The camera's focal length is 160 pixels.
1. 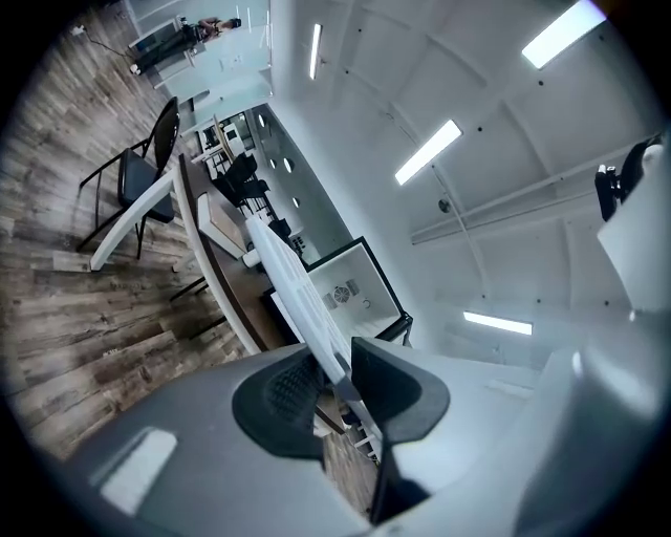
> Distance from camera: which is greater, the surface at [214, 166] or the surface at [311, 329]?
The surface at [214, 166].
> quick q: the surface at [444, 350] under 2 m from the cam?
Nope.
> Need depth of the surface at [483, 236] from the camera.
1.75 m.
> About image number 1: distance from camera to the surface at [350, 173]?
3.12 m.
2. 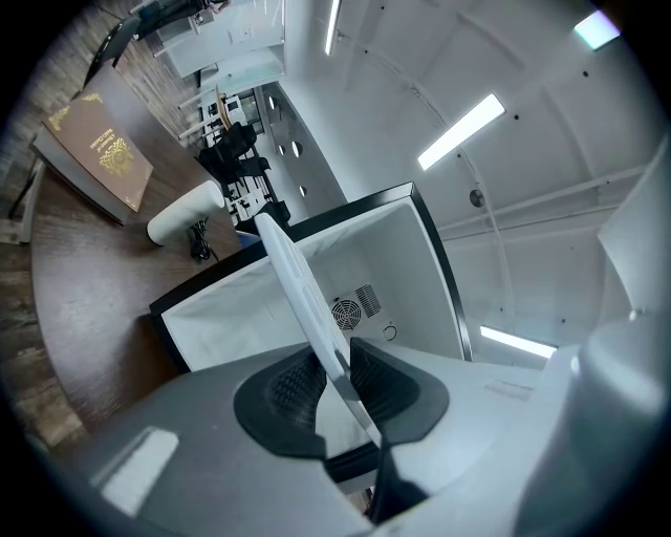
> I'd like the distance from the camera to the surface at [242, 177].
2.30 m.
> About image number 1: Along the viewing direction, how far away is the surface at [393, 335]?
0.60 m.
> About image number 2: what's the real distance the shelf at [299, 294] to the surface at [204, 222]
0.49 m.
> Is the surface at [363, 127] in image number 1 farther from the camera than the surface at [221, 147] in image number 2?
Yep.
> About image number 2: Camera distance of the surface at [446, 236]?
2.28 m.
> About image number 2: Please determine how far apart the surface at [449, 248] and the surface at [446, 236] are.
0.21 m.
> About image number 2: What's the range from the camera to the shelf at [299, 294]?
0.08 m.
